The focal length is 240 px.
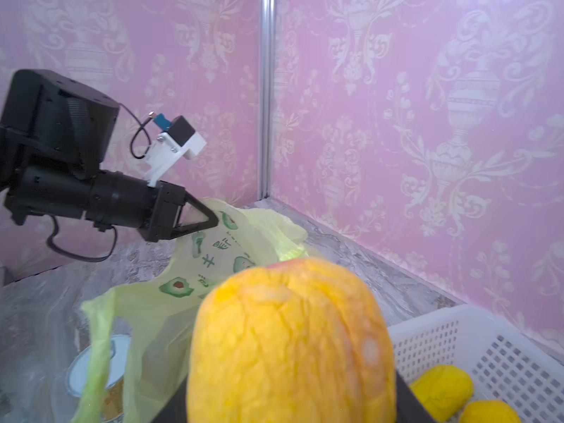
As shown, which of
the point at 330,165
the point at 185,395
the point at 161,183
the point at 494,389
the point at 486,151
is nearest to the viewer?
the point at 185,395

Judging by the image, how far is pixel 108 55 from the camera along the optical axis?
21.22 inches

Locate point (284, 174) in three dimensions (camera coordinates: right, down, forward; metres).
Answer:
(0.014, -0.133, 0.895)

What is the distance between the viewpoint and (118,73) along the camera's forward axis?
0.561m

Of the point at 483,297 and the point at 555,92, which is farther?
the point at 483,297

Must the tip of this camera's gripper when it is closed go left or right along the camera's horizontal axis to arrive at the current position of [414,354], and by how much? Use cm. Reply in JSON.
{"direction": "right", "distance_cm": 19.4}

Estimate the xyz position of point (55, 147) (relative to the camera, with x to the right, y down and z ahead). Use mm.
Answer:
(-202, -54, 217)

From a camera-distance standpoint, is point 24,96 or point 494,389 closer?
point 24,96

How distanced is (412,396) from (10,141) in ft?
1.042

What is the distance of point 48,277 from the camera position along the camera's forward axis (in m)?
0.529

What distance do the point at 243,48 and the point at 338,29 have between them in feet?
0.986

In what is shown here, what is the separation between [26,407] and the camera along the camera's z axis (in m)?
0.333

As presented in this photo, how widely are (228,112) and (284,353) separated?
0.812 meters

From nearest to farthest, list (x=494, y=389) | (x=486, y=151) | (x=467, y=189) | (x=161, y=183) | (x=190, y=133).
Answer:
(x=161, y=183) < (x=190, y=133) < (x=494, y=389) < (x=486, y=151) < (x=467, y=189)

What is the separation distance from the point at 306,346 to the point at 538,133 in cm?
56.3

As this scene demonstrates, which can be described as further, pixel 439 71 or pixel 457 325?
pixel 439 71

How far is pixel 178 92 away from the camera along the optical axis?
0.661m

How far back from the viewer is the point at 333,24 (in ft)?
1.998

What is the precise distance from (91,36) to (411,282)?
2.905ft

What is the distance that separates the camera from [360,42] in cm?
56.9

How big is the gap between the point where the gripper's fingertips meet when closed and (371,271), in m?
0.554

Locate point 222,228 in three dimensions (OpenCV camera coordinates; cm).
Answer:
(-9.0, 2.4, 36.5)

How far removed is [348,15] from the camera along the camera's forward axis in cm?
57.5

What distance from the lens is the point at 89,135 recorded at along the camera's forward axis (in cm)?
22.3

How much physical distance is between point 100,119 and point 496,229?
25.89 inches

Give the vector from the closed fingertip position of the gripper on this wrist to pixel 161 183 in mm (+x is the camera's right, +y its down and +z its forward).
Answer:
(-141, -79, 183)

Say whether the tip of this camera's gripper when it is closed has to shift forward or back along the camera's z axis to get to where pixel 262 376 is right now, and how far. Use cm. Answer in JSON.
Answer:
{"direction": "back", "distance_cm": 3.6}
